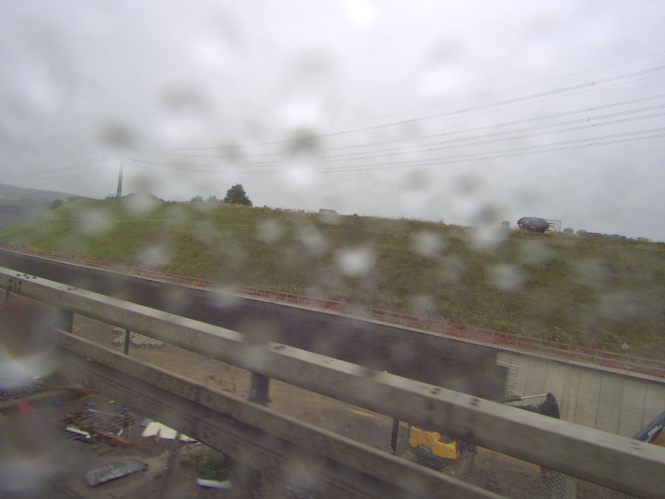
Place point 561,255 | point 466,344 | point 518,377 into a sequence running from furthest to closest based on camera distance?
1. point 561,255
2. point 466,344
3. point 518,377

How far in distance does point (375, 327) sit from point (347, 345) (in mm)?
3532

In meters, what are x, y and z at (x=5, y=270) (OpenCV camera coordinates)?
(-3.50, 0.21, 4.21)

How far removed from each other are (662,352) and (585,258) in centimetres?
1297

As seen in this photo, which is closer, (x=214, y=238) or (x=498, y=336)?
(x=498, y=336)

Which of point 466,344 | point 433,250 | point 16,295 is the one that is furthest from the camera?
point 433,250

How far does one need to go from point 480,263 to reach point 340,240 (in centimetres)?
2002

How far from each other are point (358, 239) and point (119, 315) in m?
34.7

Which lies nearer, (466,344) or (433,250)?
(466,344)

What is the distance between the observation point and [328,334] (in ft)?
142

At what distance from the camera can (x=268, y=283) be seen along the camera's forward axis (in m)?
53.5

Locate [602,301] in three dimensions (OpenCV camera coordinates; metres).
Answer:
(24.47, 4.60, 38.45)

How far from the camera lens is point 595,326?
1424 inches

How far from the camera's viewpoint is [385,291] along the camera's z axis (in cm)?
4643

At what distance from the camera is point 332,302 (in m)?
47.0

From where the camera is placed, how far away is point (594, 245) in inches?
1794

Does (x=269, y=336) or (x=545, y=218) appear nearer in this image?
(x=269, y=336)

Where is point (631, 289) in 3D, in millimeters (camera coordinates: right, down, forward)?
(27451, 3541, 39080)

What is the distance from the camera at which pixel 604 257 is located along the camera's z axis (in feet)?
143

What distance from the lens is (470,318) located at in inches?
1547

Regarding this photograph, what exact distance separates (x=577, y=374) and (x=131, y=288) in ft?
197

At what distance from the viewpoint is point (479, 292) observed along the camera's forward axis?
140 feet

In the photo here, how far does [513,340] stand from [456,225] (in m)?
27.7
